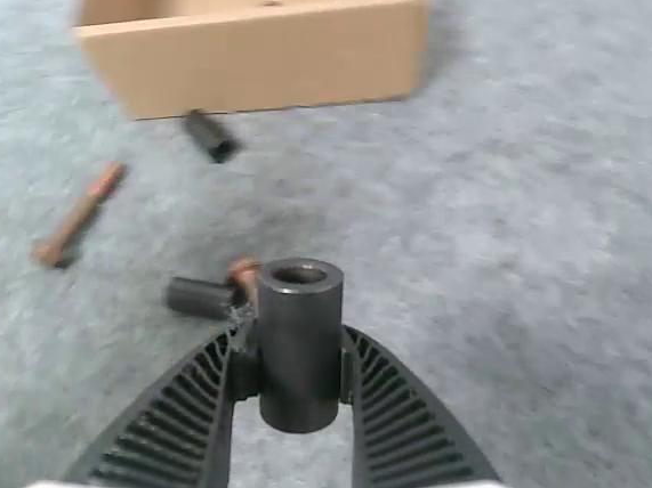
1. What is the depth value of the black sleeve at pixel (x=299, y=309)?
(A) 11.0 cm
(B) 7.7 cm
A
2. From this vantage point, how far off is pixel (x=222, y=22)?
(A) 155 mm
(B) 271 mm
B
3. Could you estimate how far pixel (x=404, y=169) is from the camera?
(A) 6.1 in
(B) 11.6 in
B
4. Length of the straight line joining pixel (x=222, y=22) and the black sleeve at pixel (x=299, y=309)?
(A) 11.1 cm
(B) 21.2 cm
B
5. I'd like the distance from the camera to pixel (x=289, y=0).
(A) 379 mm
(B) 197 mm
A
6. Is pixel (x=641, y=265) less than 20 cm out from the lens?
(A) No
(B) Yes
A
